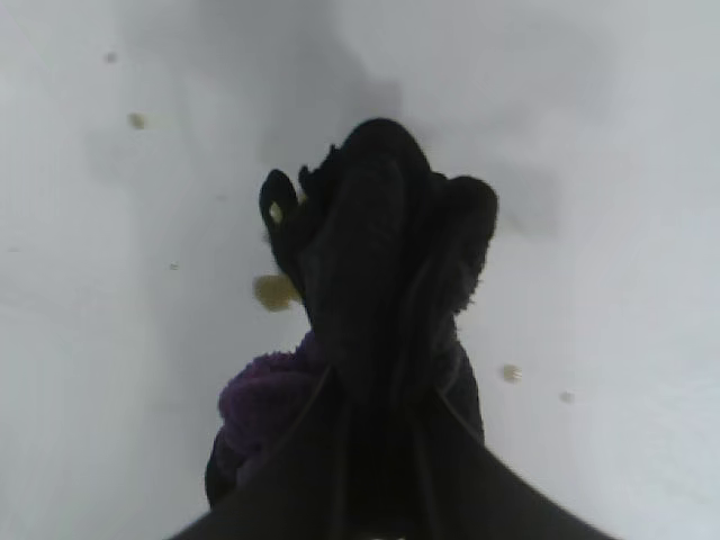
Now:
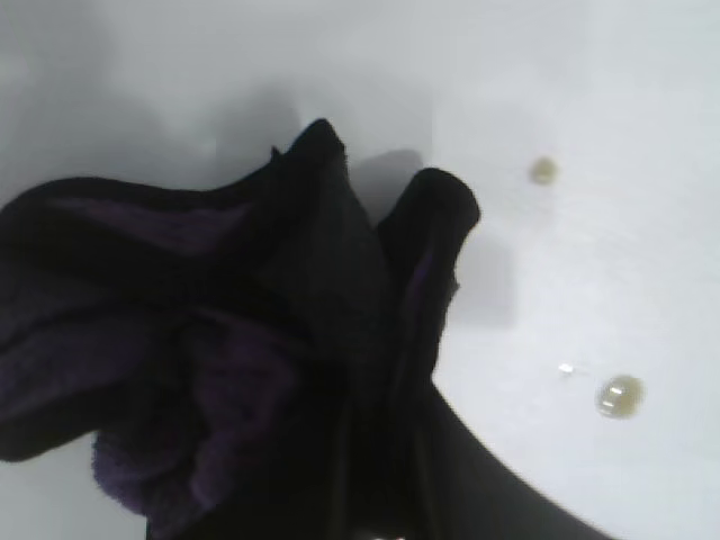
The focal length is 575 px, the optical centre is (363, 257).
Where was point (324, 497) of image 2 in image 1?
on the gripper
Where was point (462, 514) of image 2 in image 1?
on the gripper
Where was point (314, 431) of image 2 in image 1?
on the gripper
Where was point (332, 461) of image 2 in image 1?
on the gripper
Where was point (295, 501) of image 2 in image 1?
on the gripper
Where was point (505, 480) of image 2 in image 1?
on the gripper
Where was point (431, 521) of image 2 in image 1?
on the gripper
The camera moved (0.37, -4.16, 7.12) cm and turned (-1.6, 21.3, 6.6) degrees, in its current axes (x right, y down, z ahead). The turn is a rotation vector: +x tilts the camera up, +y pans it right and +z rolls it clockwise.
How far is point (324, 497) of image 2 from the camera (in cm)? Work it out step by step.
In image 1: it moves with the camera, so can't triangulate
Estimated depth ≈ 7.2 cm
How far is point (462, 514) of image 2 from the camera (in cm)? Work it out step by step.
In image 1: it moves with the camera, so can't triangulate
Estimated depth ≈ 6.7 cm
